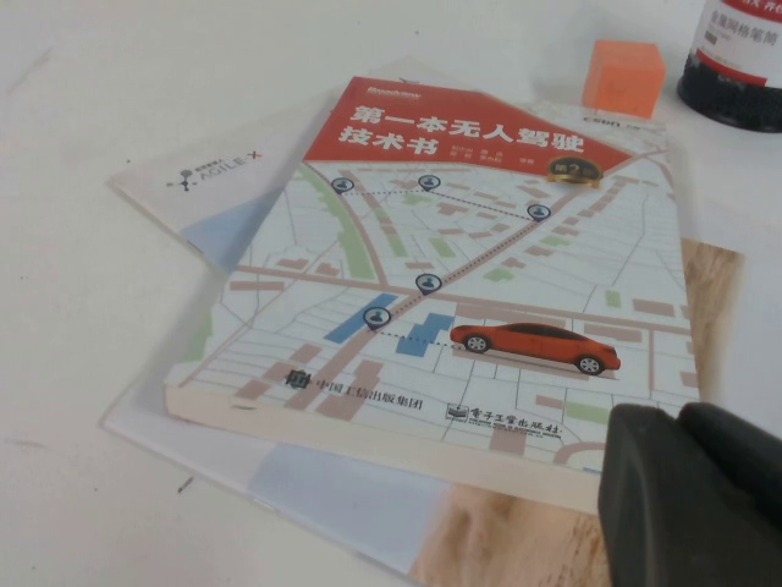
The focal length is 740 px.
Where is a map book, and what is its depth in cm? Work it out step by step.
Location: (457, 286)
Edge pixels: (256, 234), (689, 333)
Apparent span = √((689 - 256)² + (333 - 234)²) = 444 px
True span ≈ 18.8 cm
Depth = focal length × true span / apparent span = 740 × 18.8 / 444 = 31.3 cm
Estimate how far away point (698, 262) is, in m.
0.346
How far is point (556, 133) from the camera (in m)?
0.414
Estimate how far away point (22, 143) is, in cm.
42.6
